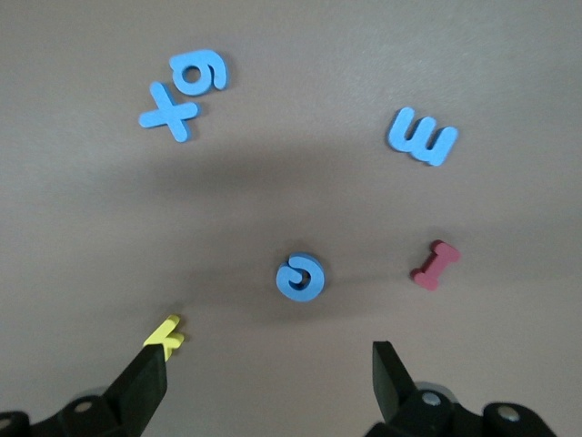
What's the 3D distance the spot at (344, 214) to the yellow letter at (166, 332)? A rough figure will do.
6 in.
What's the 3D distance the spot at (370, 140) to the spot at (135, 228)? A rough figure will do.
7 in.
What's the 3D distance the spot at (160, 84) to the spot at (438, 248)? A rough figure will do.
8 in.
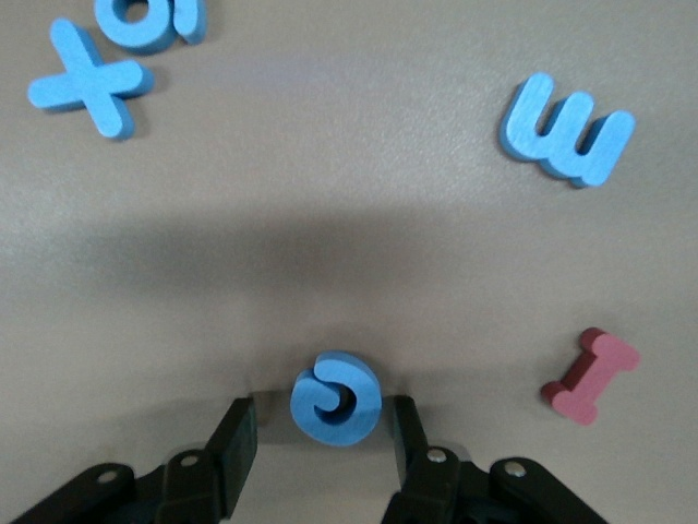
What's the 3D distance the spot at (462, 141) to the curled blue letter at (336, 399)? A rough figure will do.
4 in.
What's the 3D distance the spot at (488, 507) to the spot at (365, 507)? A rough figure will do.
3 in.
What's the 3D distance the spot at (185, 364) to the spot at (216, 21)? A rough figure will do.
5 in.
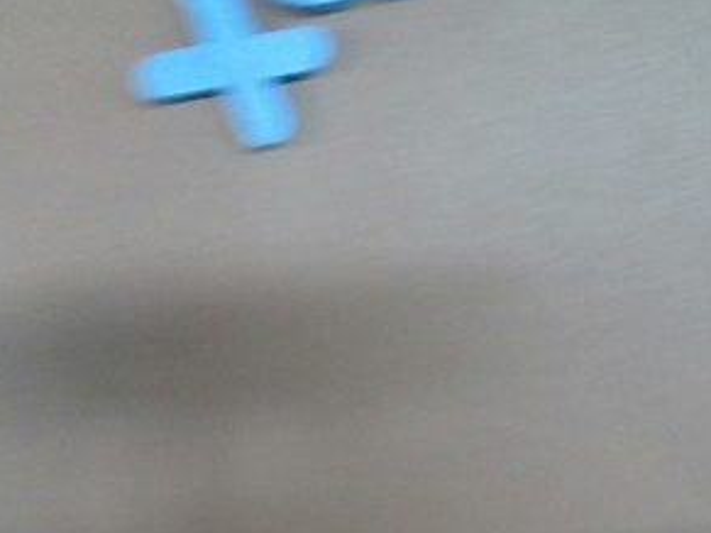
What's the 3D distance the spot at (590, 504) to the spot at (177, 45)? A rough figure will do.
5 in.
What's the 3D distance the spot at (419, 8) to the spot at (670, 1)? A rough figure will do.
2 in.
